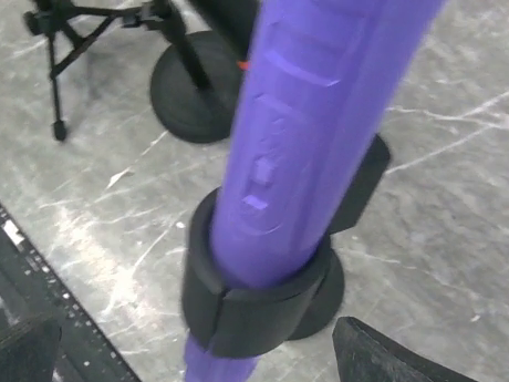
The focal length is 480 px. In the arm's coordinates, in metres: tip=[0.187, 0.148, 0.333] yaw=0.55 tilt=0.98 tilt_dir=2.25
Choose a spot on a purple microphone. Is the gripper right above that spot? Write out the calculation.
Purple microphone: pixel (335, 47)
Spot straight below the gripper: (198, 323)
Offset right in the image ≈ 0.042 m
Offset up in the image ≈ 0.055 m
Image right, in the arm's axes = (cos(yaw), sin(yaw)) = (cos(0.55), sin(0.55)) = (0.853, 0.523)
Image up, in the arm's axes = (-sin(yaw), cos(yaw)) = (-0.523, 0.853)
Move = offset right * image right + offset up * image up = 0.042 * (0.853, 0.523) + 0.055 * (-0.523, 0.853) = (0.007, 0.069) m
Target = tip + move = (0.187, 0.148) + (0.007, 0.069) = (0.194, 0.217) m
Length of the move = sqrt(0.007^2 + 0.069^2) = 0.069 m
Lined up (within 0.02 m)? 0.069 >= 0.02, so no
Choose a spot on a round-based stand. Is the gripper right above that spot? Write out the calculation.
Round-based stand: pixel (195, 111)
Spot straight below the gripper: (198, 323)
Offset right in the image ≈ -0.075 m
Offset up in the image ≈ 0.204 m
Image right, in the arm's axes = (cos(yaw), sin(yaw)) = (cos(0.55), sin(0.55)) = (0.853, 0.523)
Image up, in the arm's axes = (-sin(yaw), cos(yaw)) = (-0.523, 0.853)
Move = offset right * image right + offset up * image up = -0.075 * (0.853, 0.523) + 0.204 * (-0.523, 0.853) = (-0.171, 0.135) m
Target = tip + move = (0.187, 0.148) + (-0.171, 0.135) = (0.016, 0.283) m
Length of the move = sqrt((-0.171)^2 + 0.135^2) = 0.218 m
Lined up (within 0.02 m)? 0.218 >= 0.02, so no
